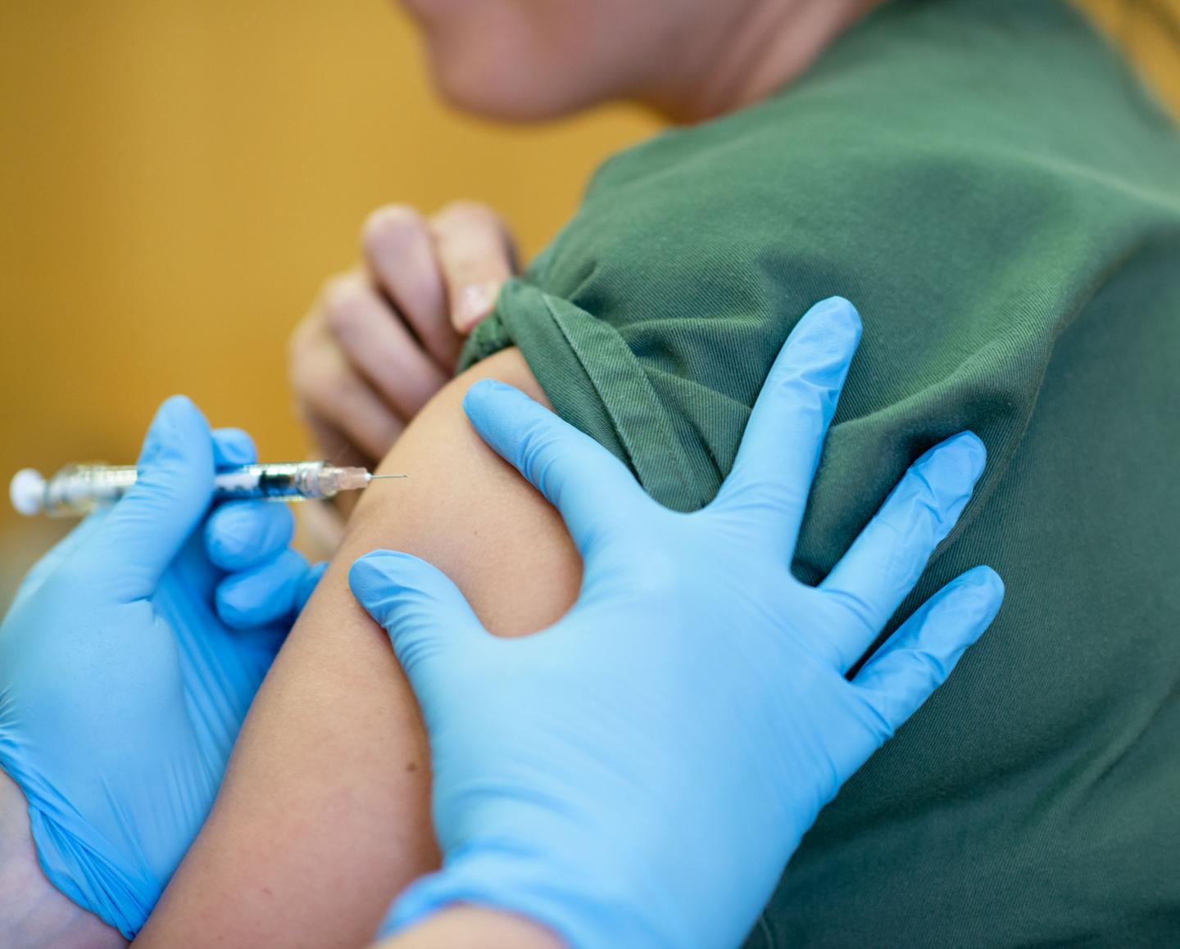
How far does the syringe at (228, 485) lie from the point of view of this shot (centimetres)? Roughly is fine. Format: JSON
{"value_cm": 43}

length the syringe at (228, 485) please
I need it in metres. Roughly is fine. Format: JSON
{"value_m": 0.12}

